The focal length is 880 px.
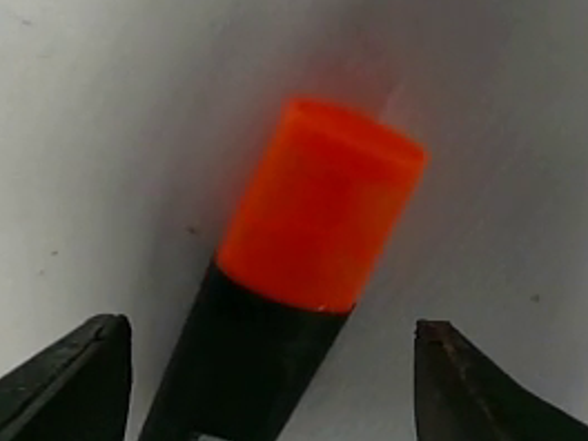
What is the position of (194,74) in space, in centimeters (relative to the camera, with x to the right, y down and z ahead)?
(-1.7, -2.4, 14.8)

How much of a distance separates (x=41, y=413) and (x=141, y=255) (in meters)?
0.064

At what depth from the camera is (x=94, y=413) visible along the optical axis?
5.02 inches

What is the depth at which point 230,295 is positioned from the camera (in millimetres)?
153

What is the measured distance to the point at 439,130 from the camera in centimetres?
15.6

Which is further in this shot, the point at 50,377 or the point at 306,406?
the point at 306,406

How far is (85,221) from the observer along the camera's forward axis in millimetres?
159

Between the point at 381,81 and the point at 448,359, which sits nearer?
the point at 448,359

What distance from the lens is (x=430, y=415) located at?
13.1 centimetres

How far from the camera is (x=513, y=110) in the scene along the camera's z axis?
6.12 inches

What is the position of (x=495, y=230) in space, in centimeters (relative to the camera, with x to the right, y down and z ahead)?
(3.9, 0.2, 16.7)

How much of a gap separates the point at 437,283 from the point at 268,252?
4.1 centimetres

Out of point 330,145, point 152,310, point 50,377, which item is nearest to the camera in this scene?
point 50,377

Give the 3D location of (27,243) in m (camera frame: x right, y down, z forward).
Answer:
(-0.049, 0.004, 0.161)

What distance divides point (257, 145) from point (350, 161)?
0.021 m

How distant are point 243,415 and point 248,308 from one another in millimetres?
25

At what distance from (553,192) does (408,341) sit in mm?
42

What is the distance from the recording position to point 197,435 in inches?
6.63

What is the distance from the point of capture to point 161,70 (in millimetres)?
147

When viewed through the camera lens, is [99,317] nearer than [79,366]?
No

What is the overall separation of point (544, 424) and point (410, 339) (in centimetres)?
8.3

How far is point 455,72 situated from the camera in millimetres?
151

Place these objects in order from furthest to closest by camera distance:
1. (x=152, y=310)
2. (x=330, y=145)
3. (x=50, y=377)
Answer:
(x=152, y=310), (x=330, y=145), (x=50, y=377)
